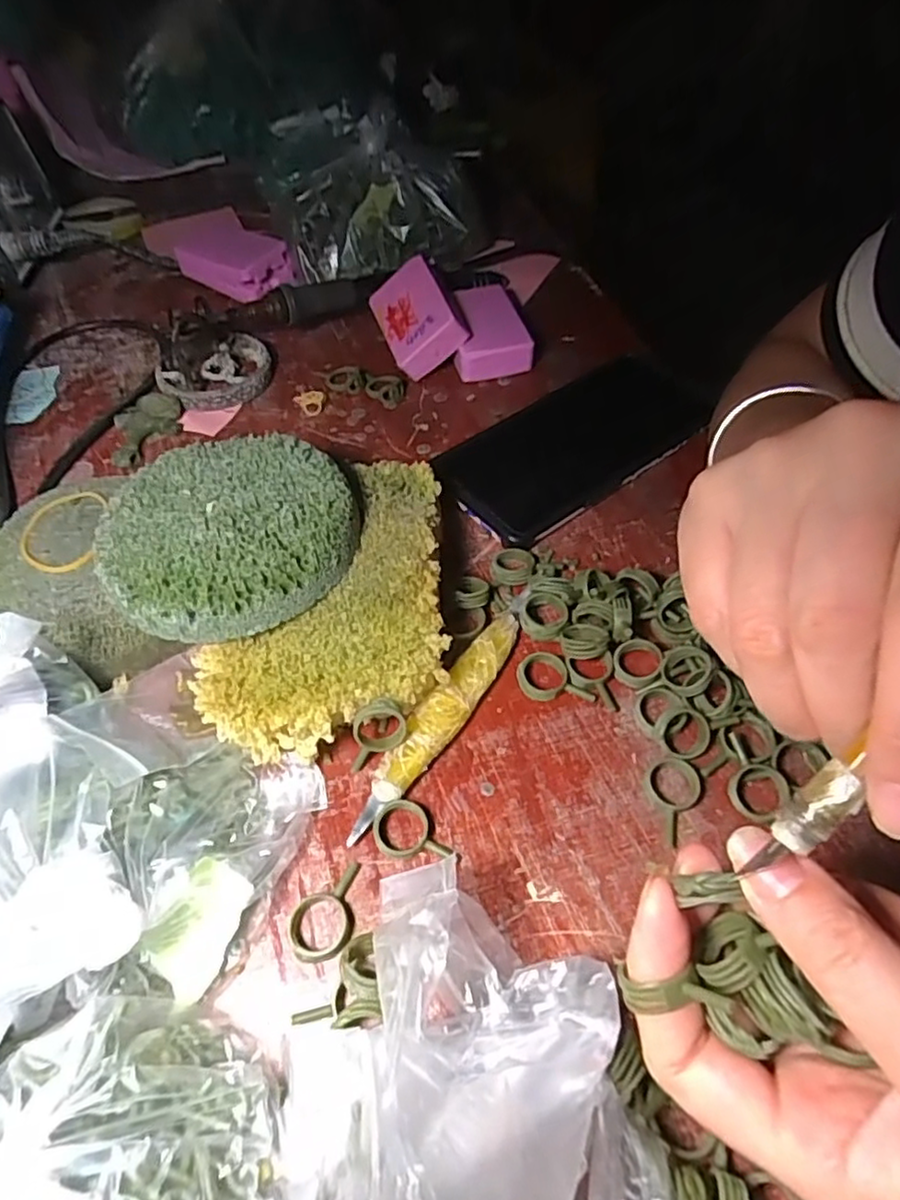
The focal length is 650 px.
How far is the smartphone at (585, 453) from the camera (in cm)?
37.1
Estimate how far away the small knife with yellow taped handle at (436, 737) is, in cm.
27.2
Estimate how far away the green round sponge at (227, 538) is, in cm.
27.1
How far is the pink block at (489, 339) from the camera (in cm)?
42.4
